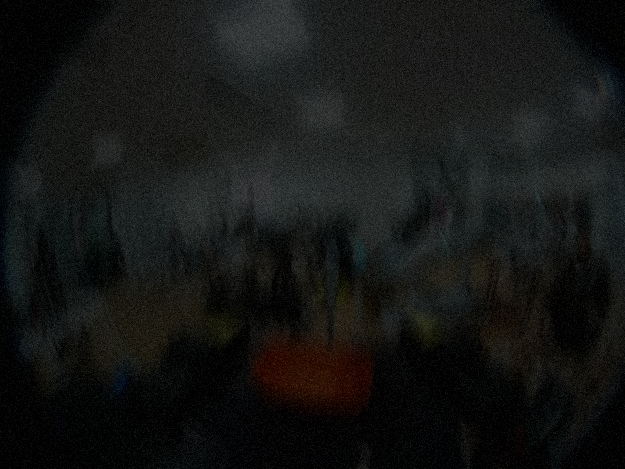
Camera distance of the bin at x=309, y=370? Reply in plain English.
The camera sees the bin at x=309, y=370 at a depth of 525mm.
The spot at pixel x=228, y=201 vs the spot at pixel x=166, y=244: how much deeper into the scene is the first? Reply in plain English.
The depth of the spot at pixel x=228, y=201 exceeds that of the spot at pixel x=166, y=244 by 2058mm.
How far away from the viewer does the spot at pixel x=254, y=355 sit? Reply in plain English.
Measured from the camera, the spot at pixel x=254, y=355 is 589mm away.
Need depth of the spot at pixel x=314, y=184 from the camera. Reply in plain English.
The distance between the lens and the spot at pixel x=314, y=184 is 5052mm.
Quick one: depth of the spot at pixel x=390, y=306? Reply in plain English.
The estimated depth of the spot at pixel x=390, y=306 from the camera is 1709mm.
